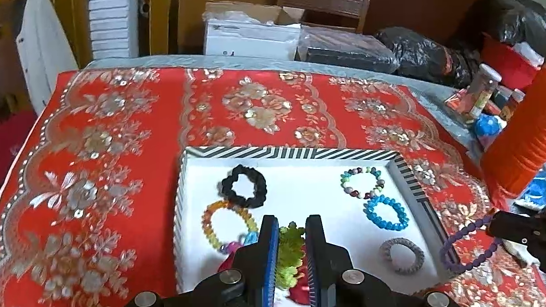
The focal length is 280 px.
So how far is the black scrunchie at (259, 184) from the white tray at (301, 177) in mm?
66mm

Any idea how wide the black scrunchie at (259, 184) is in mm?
58mm

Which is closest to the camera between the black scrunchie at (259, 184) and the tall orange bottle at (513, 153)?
The black scrunchie

